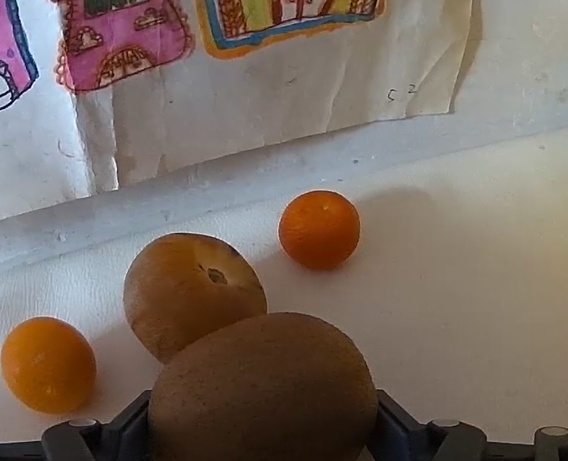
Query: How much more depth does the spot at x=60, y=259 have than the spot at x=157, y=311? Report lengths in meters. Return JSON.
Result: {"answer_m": 0.060}
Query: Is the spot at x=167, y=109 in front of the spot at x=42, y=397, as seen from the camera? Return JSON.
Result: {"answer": false}
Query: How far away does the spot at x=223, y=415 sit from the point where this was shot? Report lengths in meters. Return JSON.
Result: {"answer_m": 0.100}
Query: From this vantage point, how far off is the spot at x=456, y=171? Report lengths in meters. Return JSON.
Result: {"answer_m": 0.264}
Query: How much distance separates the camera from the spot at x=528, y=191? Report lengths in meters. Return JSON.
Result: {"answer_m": 0.253}
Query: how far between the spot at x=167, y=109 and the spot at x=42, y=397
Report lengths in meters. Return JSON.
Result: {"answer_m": 0.117}
